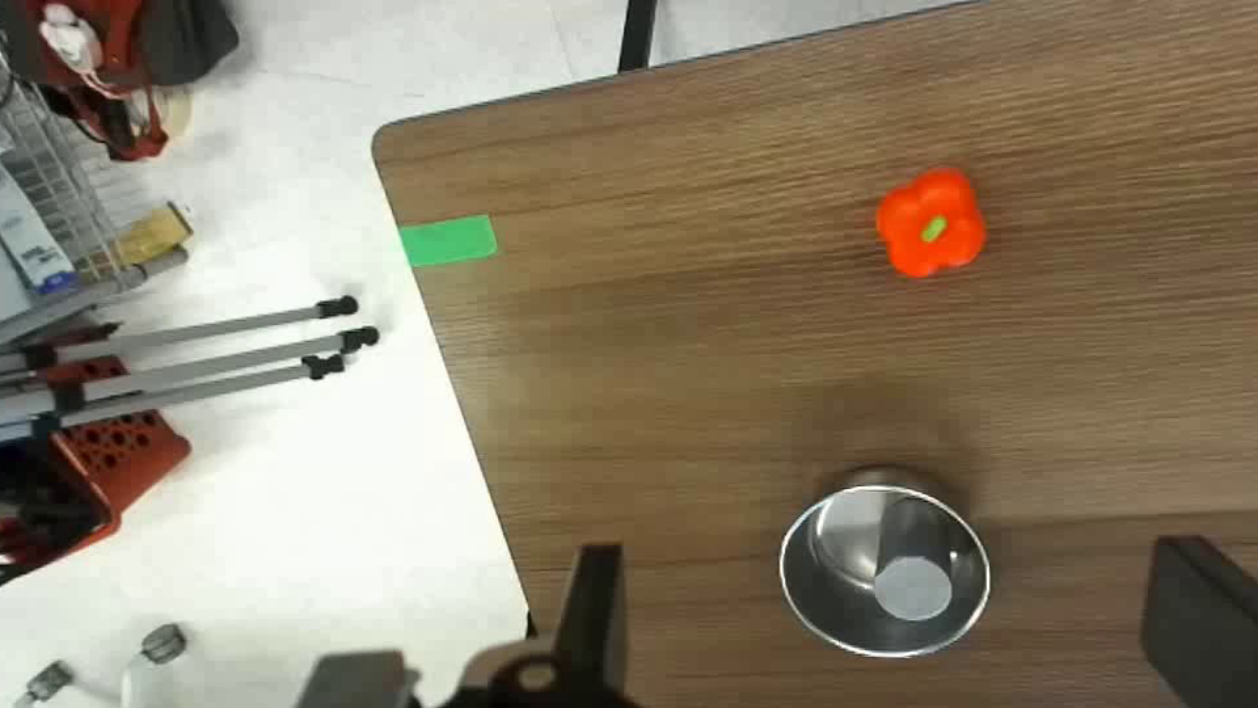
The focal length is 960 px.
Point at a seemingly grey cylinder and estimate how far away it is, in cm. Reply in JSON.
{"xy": [883, 565], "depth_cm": 54.7}
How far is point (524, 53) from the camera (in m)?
1.19
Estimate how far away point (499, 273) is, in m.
0.57
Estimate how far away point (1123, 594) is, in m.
0.59
